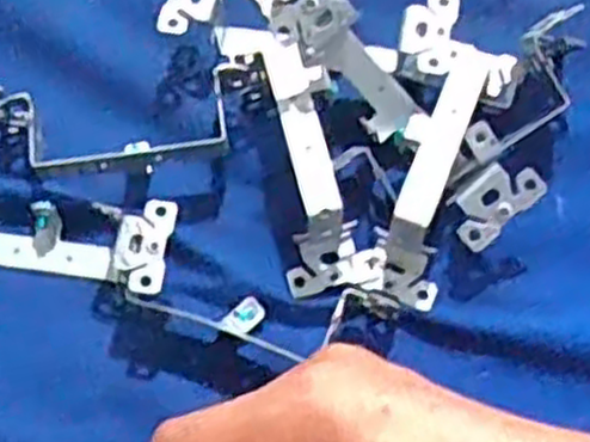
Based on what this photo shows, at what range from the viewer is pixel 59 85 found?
1.226ft

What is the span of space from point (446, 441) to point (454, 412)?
0.44 inches

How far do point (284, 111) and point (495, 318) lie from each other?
0.103m

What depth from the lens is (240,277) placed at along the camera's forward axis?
0.337 meters

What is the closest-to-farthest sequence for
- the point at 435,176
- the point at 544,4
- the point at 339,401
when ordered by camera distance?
1. the point at 339,401
2. the point at 435,176
3. the point at 544,4

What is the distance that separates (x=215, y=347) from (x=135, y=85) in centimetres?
11.1

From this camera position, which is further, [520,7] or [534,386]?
[520,7]

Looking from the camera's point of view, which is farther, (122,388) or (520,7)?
(520,7)

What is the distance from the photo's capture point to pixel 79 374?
13.05 inches

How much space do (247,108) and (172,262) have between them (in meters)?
0.066

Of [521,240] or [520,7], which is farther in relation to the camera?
[520,7]

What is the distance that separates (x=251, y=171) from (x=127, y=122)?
0.173ft

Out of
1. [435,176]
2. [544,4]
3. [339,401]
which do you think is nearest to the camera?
[339,401]

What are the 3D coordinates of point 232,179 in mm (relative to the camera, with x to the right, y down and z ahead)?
(-24, -15, 352)

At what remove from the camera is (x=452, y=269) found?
0.332m

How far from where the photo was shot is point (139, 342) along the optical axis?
33.3cm

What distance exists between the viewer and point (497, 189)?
32.2cm

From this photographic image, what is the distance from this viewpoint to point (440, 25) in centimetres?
34.0

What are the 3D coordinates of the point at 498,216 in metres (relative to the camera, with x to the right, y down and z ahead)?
(0.070, -0.001, 0.322)

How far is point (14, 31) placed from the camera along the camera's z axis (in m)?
0.385

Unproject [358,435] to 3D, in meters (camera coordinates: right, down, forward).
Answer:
(0.016, 0.055, 0.237)

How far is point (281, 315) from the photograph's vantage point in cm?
33.0

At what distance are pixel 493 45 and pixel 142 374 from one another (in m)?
0.182
